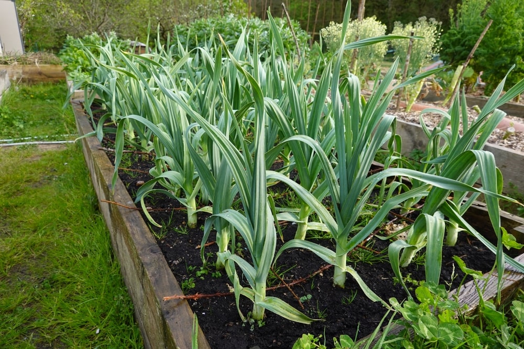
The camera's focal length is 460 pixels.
| the thick green stalk at (222, 240) distance to camera | 1.65 meters. |
| the surface at (364, 259) z distance from camera | 1.76 meters. |
| the white flower cluster at (361, 33) camera distance | 4.10 meters. |
| d_depth(the surface at (53, 167), the surface at (200, 278)) | 1.33 meters. |
| camera depth of the surface at (134, 226) | 1.81 meters. |
